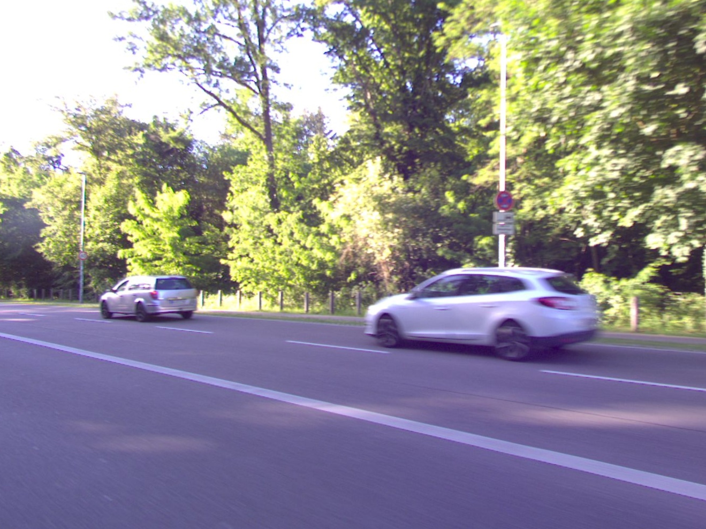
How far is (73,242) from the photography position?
41637mm

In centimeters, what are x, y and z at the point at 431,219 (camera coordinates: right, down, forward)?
(320, -176, 2123)

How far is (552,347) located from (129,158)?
4813 centimetres

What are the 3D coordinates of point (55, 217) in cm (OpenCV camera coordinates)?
(-2118, -331, 4072)

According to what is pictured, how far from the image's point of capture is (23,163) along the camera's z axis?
60492mm

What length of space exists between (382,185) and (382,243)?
2898mm

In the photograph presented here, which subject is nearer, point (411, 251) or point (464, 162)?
point (411, 251)

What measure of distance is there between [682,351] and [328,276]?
17416mm

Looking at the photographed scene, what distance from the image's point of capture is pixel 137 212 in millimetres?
32247

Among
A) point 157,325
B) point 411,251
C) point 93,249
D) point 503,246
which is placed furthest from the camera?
point 93,249

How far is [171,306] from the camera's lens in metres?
16.4

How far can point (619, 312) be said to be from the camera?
7.14 m

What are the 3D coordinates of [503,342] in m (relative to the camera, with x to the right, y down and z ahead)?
(2.41, 1.20, 8.34)

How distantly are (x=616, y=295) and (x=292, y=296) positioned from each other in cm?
2033

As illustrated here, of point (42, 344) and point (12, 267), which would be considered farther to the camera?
point (12, 267)

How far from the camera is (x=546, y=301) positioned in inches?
308

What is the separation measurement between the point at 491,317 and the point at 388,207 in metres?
13.5

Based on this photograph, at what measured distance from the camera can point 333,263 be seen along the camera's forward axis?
1040 inches

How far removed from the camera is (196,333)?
14.0 m

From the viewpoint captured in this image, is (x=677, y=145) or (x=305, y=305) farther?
(x=305, y=305)

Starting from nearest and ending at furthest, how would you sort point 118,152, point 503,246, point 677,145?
point 677,145
point 503,246
point 118,152

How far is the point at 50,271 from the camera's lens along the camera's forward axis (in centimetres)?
4641

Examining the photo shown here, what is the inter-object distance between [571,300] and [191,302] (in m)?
12.0
